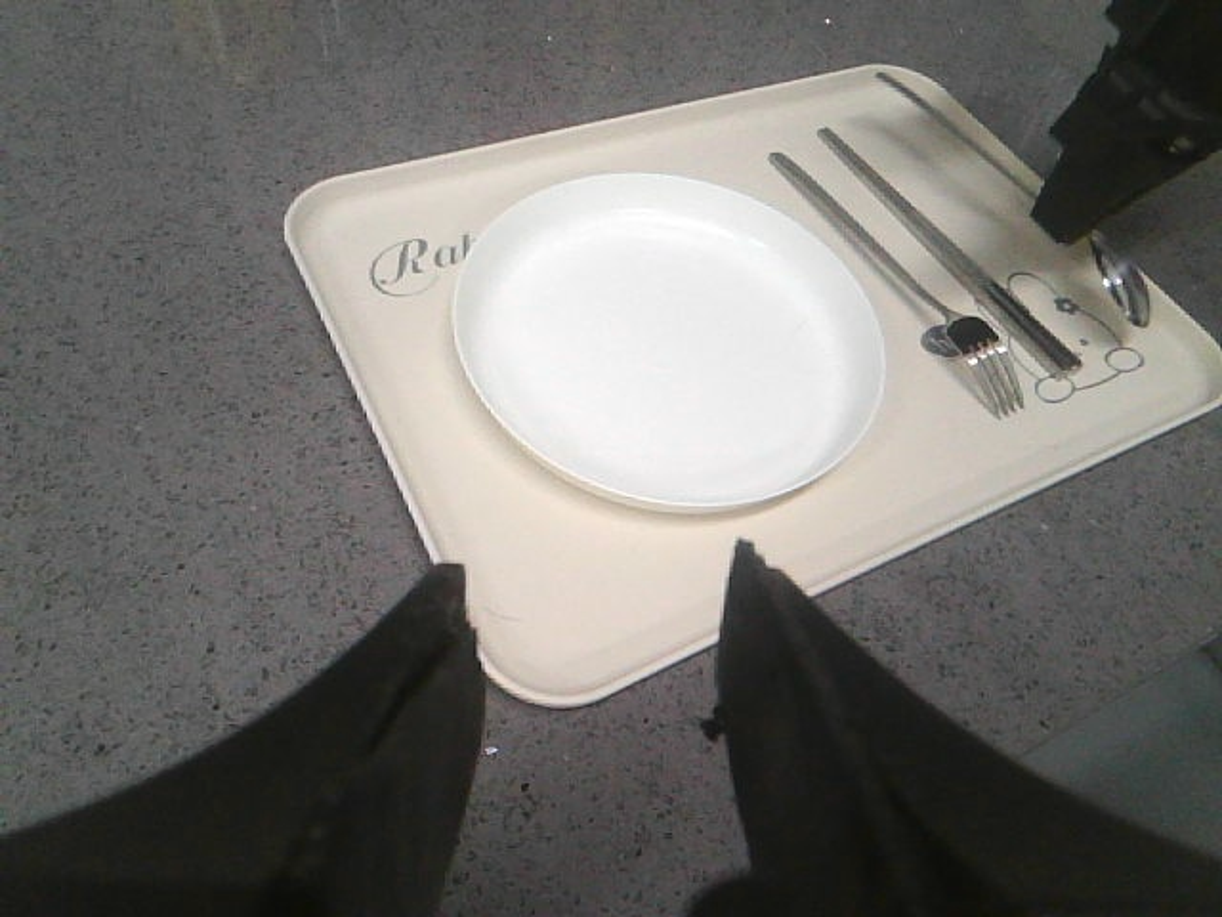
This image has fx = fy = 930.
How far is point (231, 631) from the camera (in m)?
0.311
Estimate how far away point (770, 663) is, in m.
0.105
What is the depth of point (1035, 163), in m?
0.520
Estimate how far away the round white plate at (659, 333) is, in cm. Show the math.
Real size: about 18.1 cm
Opposite edges: (473, 245), (859, 438)
Apparent size = sqrt((859 - 473)^2 + (438 - 245)^2) = 432 px
Depth = focal length * real size / apparent size = 930 * 18.1 / 432 = 39.0 cm
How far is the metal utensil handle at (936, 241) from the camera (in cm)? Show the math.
Real size: about 18.4 cm
Opposite edges: (821, 129), (1070, 371)
Apparent size = sqrt((1070 - 821)^2 + (371 - 129)^2) = 347 px
Depth = focal length * real size / apparent size = 930 * 18.4 / 347 = 49.3 cm
